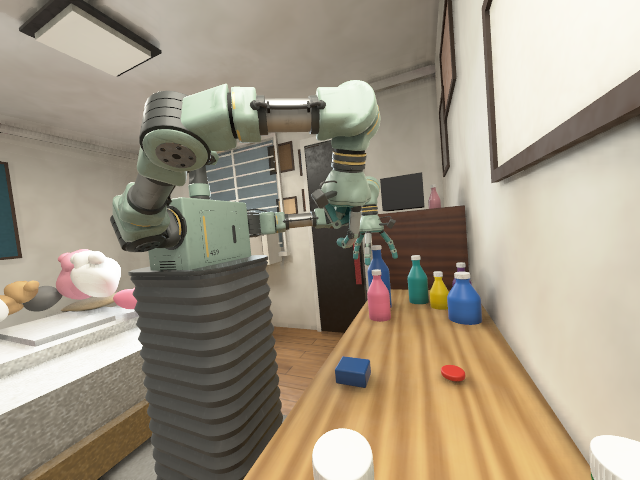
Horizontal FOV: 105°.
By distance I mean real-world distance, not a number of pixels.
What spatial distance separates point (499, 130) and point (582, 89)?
33.5 centimetres

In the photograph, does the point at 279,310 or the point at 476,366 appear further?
the point at 279,310

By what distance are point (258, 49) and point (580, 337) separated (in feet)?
8.05

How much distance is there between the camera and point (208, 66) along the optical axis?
2.10 meters

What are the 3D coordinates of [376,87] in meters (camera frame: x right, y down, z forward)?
(0.575, -1.553, 2.530)

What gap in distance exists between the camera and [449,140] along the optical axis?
1.63m

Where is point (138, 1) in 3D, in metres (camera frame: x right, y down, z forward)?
(-1.084, -1.425, 1.484)

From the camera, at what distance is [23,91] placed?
2.21 meters

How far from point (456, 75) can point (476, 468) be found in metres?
1.46

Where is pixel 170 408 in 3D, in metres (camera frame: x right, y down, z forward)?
(-0.444, 0.500, 0.738)

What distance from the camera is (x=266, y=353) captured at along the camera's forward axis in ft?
2.76

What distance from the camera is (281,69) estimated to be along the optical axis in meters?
2.23

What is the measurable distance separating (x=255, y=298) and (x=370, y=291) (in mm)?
410

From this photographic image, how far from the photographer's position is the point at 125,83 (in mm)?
2225

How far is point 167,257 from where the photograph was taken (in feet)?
2.36

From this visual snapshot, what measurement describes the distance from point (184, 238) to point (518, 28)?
0.85 metres

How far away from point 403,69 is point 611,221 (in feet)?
8.92

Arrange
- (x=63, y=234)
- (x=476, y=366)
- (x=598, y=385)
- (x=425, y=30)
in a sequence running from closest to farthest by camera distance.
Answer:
(x=598, y=385), (x=476, y=366), (x=425, y=30), (x=63, y=234)

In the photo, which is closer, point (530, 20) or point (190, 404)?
point (530, 20)

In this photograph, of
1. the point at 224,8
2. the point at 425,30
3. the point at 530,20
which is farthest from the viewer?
the point at 425,30

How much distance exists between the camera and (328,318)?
293.8 centimetres

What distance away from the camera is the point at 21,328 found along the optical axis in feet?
6.16
